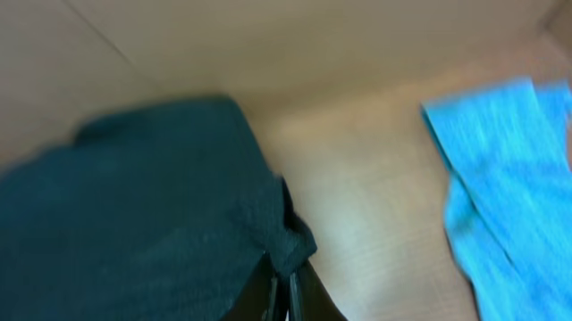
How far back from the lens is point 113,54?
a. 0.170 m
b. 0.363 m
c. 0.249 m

b. 0.363 m

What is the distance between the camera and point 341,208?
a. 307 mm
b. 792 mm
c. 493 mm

c. 493 mm

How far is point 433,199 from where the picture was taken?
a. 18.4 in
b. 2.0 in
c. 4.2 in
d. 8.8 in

a. 18.4 in

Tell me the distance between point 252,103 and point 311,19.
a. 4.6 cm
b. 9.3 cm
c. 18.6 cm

c. 18.6 cm

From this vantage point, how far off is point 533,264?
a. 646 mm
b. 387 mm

b. 387 mm

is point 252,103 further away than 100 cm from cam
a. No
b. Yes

a. No

